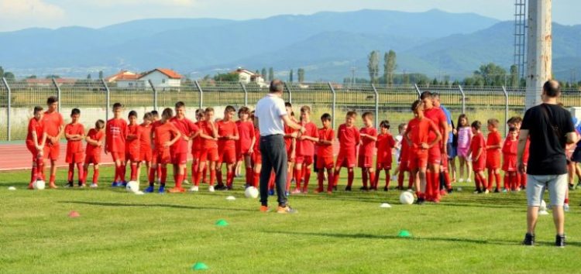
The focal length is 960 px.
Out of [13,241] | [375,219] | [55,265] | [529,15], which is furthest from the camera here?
[529,15]

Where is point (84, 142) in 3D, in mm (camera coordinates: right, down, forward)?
(-8106, 228, 37594)

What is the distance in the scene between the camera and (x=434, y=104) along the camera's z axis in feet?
58.2

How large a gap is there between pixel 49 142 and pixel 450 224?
10005 mm

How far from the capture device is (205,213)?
15344 millimetres

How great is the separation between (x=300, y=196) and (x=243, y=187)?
7.81ft

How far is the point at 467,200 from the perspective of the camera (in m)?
18.1

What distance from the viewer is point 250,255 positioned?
10852mm

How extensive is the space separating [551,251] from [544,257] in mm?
505

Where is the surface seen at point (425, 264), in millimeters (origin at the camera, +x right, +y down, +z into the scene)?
(1461, 1378, 10352)

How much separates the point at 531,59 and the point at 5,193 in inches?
418

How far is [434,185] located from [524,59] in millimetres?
6286

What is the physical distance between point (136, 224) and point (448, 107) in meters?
30.2

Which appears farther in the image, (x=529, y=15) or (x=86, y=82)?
(x=86, y=82)

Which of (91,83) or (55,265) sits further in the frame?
(91,83)

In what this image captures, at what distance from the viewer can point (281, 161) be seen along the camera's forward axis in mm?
15453

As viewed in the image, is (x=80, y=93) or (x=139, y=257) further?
(x=80, y=93)

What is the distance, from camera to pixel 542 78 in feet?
60.3

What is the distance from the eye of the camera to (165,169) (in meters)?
19.4

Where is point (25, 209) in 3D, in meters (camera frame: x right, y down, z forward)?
(-4.38, 1.20, 15.86)

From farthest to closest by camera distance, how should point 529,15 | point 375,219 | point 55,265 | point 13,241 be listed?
1. point 529,15
2. point 375,219
3. point 13,241
4. point 55,265

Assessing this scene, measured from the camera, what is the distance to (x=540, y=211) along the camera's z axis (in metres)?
15.3

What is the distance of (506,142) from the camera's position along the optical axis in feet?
67.3
